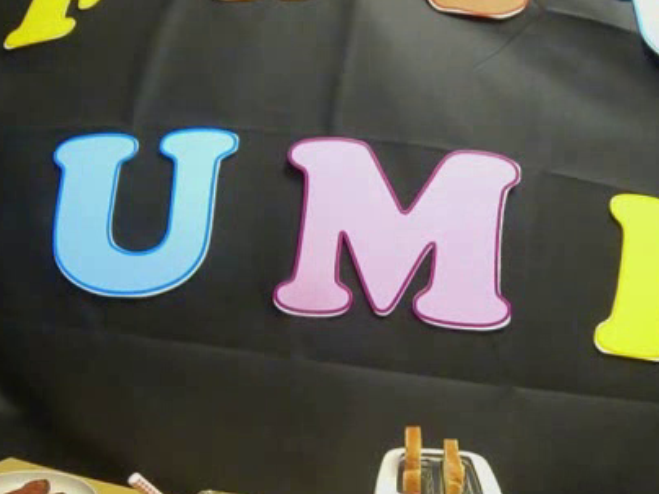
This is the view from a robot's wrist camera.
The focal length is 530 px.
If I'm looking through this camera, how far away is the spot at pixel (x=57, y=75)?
Roughly 93.2 cm from the viewpoint.
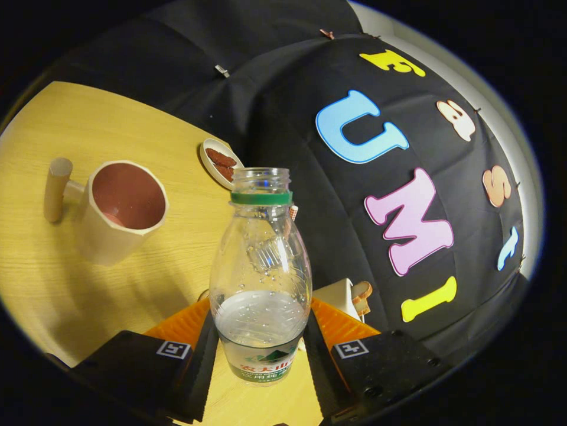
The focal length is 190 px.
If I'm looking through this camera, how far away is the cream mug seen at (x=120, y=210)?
Roughly 18.1 cm from the viewpoint.
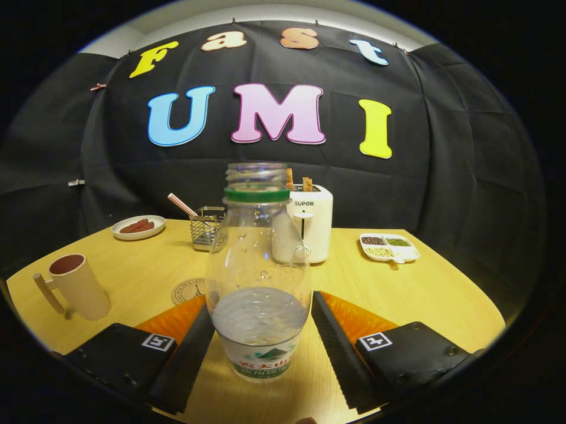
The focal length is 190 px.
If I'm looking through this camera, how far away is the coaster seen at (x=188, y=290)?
Roughly 27.6 cm from the viewpoint.
